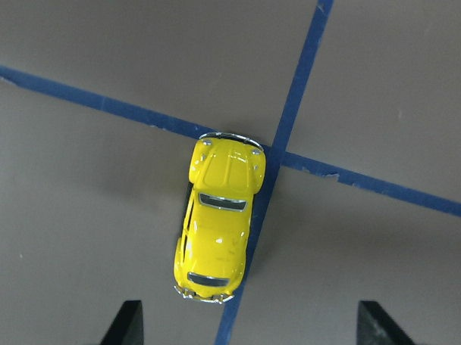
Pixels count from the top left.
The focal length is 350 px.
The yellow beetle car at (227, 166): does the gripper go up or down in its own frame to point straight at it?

up

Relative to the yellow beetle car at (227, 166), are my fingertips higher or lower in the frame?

lower

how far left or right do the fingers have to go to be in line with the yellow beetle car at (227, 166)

left: 0.3 in

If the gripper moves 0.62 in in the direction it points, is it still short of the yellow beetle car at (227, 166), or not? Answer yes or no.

yes

